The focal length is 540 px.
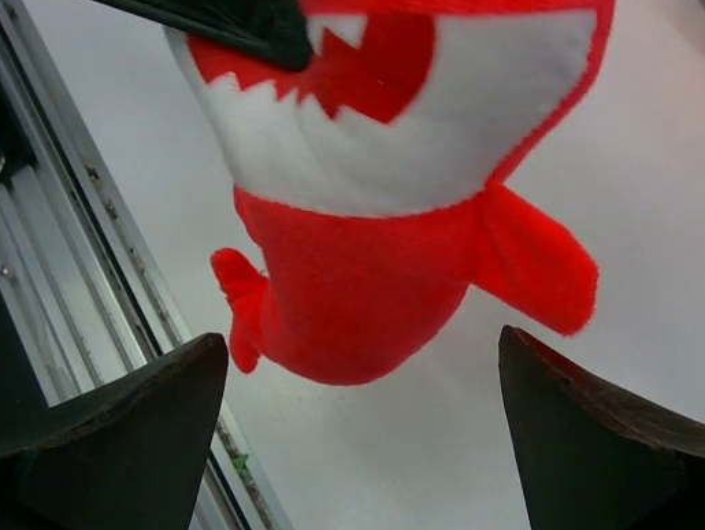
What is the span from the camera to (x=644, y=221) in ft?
1.246

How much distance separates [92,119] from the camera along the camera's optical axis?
0.504m

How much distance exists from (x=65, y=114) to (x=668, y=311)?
536mm

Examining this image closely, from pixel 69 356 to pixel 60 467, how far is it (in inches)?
16.78

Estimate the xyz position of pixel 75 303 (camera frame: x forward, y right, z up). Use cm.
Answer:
(46.2, -23.1, -3.2)

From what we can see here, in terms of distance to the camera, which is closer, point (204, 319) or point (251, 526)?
point (251, 526)

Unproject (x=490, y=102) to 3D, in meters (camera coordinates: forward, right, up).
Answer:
(0.117, 0.030, 0.035)

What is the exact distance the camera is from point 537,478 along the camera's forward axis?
0.113 m

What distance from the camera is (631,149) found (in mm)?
393

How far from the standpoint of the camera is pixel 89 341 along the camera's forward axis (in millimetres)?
451

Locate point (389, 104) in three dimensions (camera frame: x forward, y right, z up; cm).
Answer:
(11.9, 0.8, 3.5)

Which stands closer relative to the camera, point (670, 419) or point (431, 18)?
point (670, 419)

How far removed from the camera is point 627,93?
404 mm

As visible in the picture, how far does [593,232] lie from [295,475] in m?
0.280

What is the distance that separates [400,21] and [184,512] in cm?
11.3

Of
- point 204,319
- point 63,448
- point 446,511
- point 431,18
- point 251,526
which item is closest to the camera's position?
point 63,448

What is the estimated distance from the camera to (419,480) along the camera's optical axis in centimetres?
37.3

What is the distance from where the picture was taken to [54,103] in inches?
20.42

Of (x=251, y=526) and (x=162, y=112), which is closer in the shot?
(x=251, y=526)

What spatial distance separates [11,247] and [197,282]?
0.600 feet

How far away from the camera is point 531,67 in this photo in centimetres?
11.3

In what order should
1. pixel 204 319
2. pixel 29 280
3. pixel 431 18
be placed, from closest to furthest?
pixel 431 18 → pixel 204 319 → pixel 29 280

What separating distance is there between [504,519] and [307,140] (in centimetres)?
32.0
